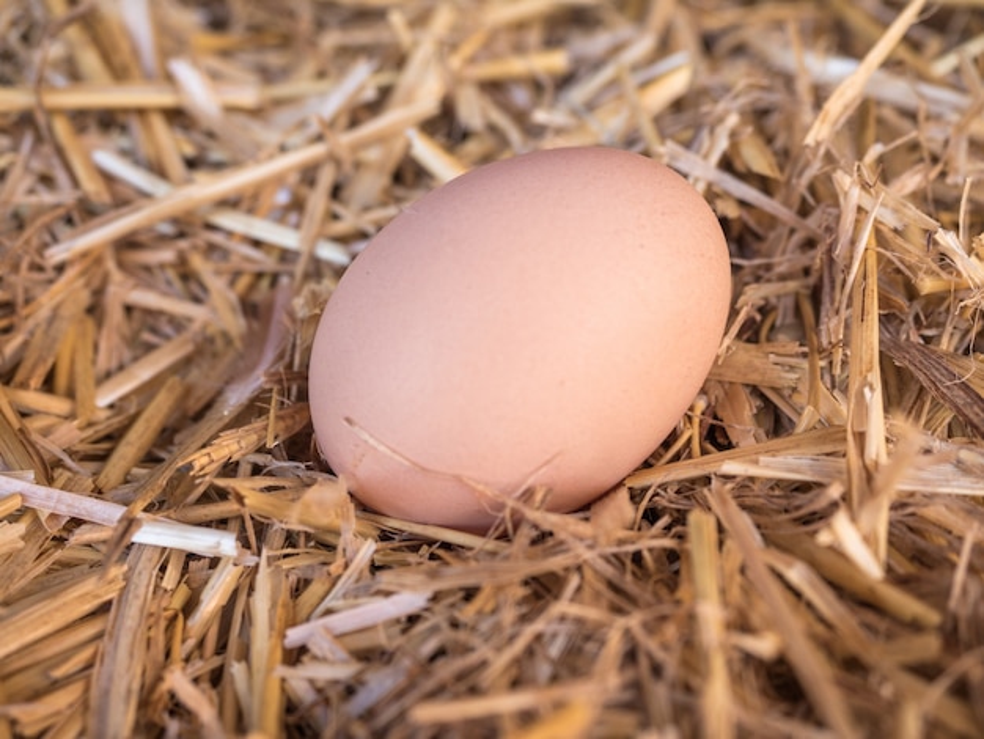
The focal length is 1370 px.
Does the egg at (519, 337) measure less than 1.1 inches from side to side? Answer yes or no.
no

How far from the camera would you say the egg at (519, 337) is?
6.3 inches

